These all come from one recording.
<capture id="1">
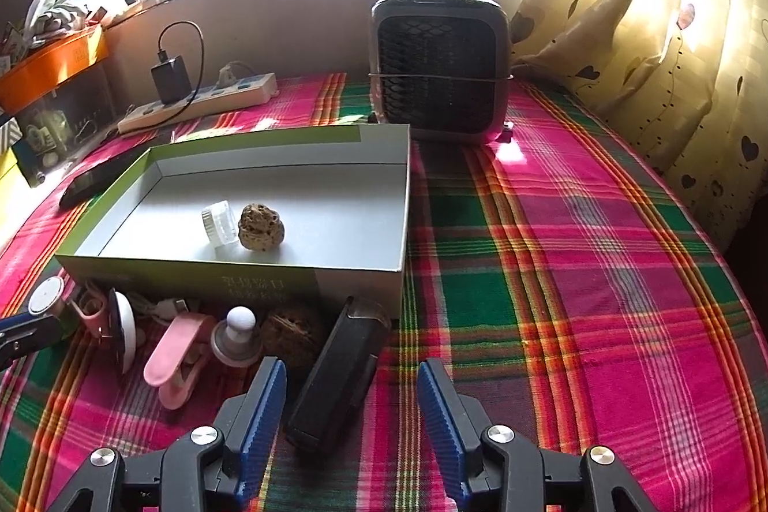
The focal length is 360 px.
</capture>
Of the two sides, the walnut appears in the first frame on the left.
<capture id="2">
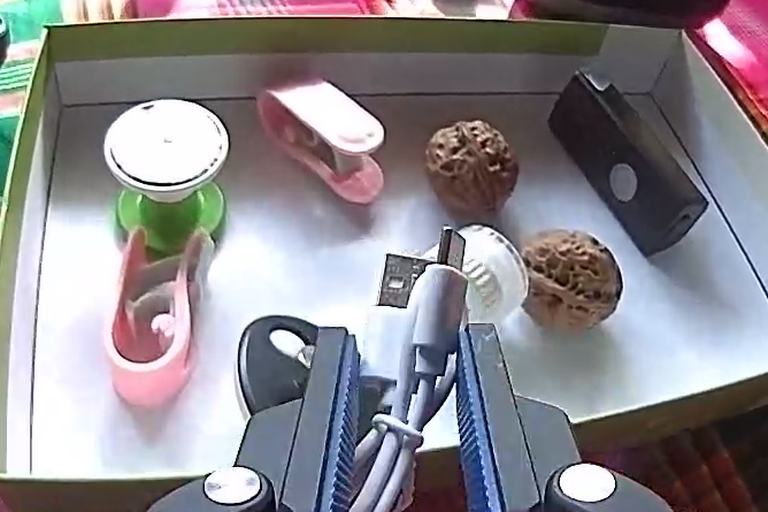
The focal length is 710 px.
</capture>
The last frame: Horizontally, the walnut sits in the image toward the right.
